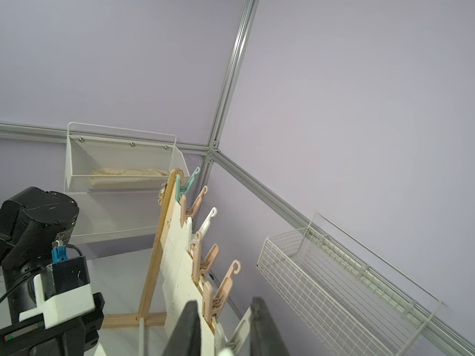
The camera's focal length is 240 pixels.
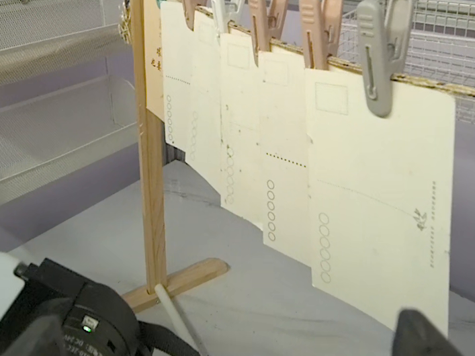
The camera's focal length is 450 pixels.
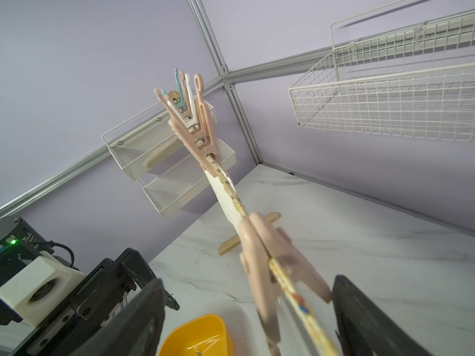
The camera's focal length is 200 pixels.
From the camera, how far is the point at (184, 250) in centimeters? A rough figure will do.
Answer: Around 74 cm.
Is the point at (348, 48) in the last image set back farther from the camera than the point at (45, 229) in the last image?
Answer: Nope.
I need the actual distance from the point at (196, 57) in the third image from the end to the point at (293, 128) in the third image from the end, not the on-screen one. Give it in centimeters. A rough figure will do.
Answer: The distance is about 38 cm.
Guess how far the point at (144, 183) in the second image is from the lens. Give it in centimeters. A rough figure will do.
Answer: 60 cm, roughly.
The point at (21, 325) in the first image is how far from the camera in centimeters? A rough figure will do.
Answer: 23 cm.
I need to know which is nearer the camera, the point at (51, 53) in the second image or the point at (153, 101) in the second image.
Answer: That would be the point at (153, 101) in the second image.
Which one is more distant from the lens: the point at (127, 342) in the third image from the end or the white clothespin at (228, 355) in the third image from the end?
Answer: The point at (127, 342) in the third image from the end is deeper.
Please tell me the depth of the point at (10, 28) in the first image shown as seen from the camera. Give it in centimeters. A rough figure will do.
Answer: About 50 cm.
